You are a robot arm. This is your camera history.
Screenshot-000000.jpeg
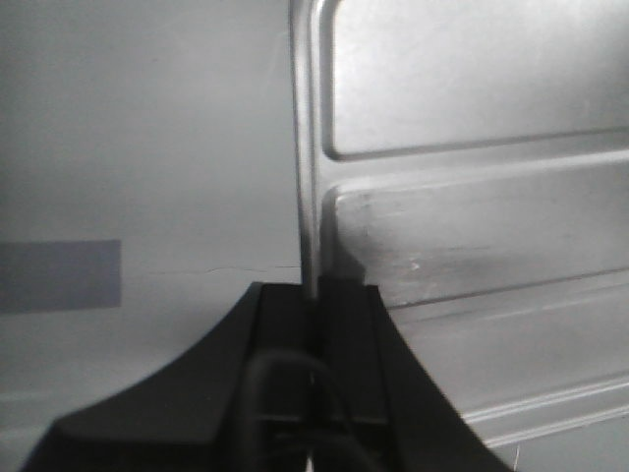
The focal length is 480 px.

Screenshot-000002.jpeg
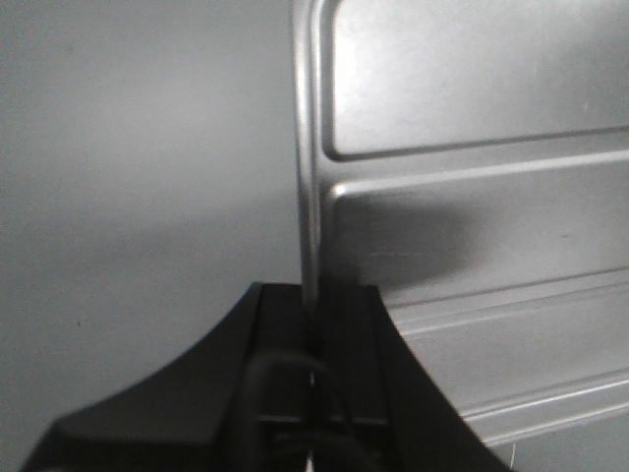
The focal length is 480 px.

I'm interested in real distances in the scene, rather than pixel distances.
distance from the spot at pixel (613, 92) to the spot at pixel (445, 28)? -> roughly 0.053 meters
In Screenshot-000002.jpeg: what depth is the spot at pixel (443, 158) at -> roughly 0.122 meters
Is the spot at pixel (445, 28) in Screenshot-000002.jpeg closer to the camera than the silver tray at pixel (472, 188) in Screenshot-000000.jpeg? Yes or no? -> yes
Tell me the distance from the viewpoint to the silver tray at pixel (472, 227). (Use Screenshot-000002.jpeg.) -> roughly 0.129 meters
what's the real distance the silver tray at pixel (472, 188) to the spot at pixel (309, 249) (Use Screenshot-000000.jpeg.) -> roughly 0.056 meters
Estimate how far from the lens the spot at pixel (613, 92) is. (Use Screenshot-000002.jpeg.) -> roughly 0.128 meters
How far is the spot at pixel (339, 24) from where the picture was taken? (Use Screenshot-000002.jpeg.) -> roughly 0.112 meters
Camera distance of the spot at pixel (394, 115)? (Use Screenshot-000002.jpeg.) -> roughly 0.116 meters
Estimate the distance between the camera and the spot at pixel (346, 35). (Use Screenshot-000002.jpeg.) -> roughly 0.113 meters
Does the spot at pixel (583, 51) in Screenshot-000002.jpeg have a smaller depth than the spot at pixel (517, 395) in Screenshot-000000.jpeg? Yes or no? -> yes
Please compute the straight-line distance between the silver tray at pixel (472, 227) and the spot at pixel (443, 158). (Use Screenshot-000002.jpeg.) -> roughly 0.021 meters
